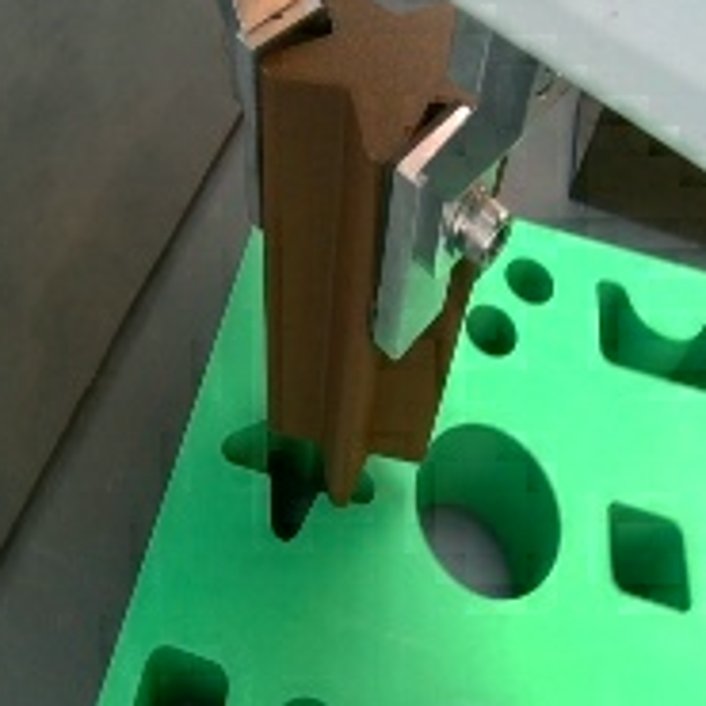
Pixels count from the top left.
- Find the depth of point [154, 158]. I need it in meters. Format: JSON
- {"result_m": 0.319}
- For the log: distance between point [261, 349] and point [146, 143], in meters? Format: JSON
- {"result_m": 0.136}
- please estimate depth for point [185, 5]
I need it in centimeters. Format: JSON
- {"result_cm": 35.0}
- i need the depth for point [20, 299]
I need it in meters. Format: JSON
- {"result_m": 0.251}
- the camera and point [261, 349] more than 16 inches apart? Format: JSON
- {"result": false}
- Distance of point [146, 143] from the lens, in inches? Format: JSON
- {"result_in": 12.4}
